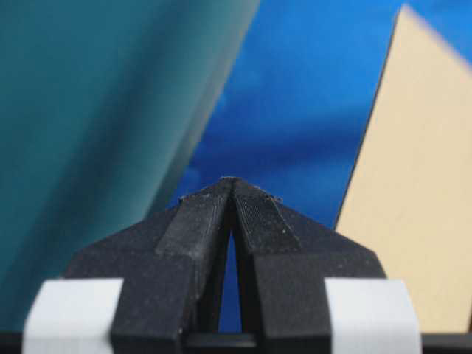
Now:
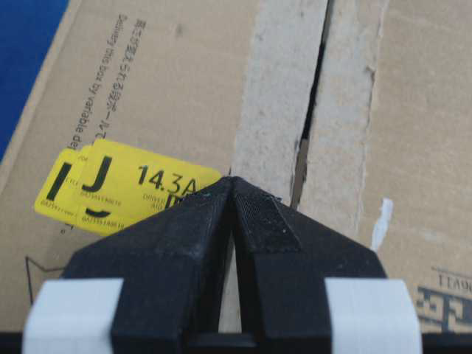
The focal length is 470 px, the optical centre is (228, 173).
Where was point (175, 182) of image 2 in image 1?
out of view
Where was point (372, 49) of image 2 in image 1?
out of view
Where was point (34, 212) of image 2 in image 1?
out of view
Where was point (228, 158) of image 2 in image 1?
out of view
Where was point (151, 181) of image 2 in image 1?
out of view
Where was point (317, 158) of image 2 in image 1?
out of view
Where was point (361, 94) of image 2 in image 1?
out of view
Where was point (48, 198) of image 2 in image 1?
out of view
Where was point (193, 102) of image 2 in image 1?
out of view
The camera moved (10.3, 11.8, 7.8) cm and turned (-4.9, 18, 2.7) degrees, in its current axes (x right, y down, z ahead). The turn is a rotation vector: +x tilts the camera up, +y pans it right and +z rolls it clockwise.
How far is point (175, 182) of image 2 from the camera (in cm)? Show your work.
In image 1: out of view, so can't triangulate
Depth ≈ 18.0 cm
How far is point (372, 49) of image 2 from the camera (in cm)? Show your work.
In image 1: out of view, so can't triangulate
Depth ≈ 21.2 cm
